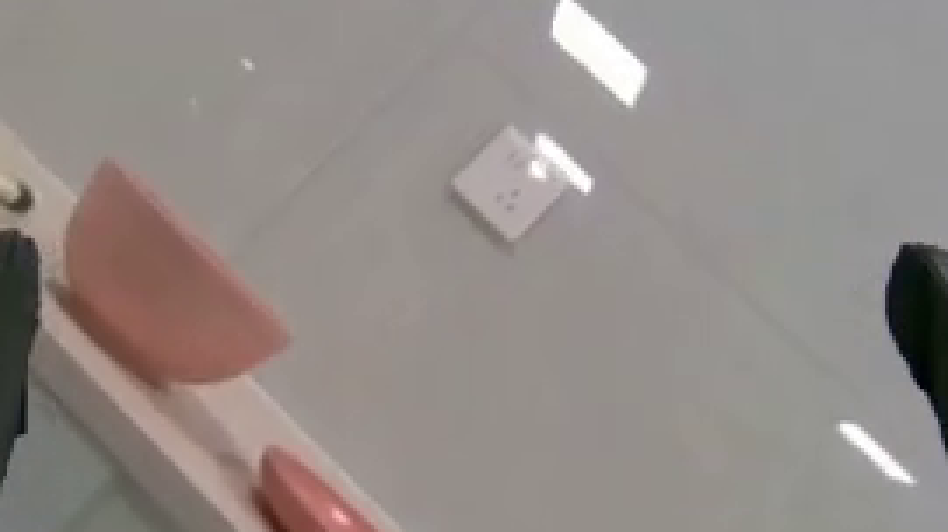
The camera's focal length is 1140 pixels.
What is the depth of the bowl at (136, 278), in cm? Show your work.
True span ≈ 11.9 cm
Edges: (73, 215), (234, 376)
Apparent span = √((234 - 73)² + (376 - 215)²) = 228 px
Distance = focal length · true span / apparent span = 1140 · 11.9 / 228 = 59.5 cm
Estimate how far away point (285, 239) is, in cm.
111.2
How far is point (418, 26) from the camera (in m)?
1.128
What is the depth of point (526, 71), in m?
1.109
